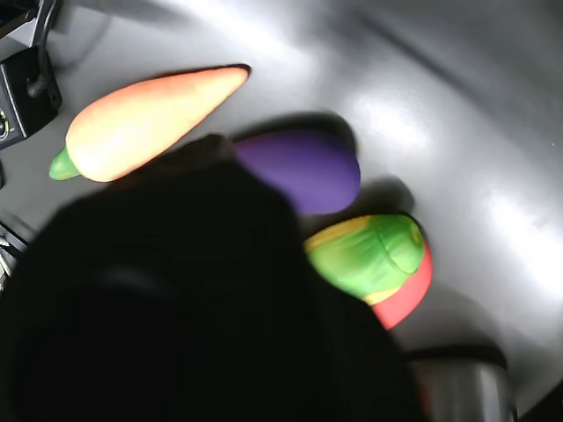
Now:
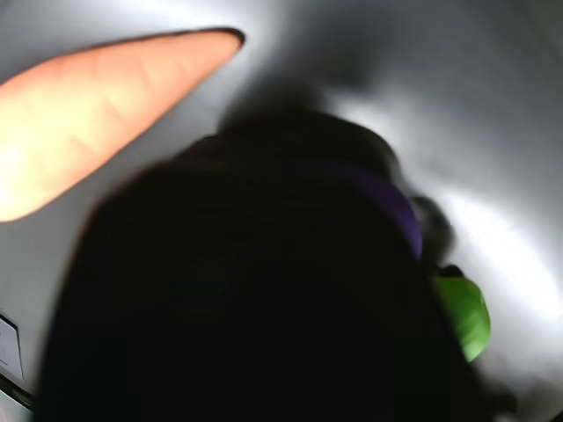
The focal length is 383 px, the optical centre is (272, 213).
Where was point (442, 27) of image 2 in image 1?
[368, 52]
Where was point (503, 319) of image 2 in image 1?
[464, 264]
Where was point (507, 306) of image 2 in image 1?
[463, 251]
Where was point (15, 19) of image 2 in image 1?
[107, 53]
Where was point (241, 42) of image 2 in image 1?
[248, 73]
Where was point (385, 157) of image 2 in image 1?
[343, 136]
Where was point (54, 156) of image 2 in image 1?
[145, 137]
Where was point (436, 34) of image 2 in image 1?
[365, 57]
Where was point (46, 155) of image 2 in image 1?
[140, 136]
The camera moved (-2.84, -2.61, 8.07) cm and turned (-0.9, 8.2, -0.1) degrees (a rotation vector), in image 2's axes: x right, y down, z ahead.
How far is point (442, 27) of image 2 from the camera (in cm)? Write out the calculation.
Same point in image 1: (368, 52)
Lens distortion: too large to triangulate
Depth by eye ≈ 9.4 cm
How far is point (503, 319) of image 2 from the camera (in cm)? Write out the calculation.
Same point in image 1: (464, 264)
Lens distortion: too large to triangulate
Depth by eye ≈ 16.6 cm
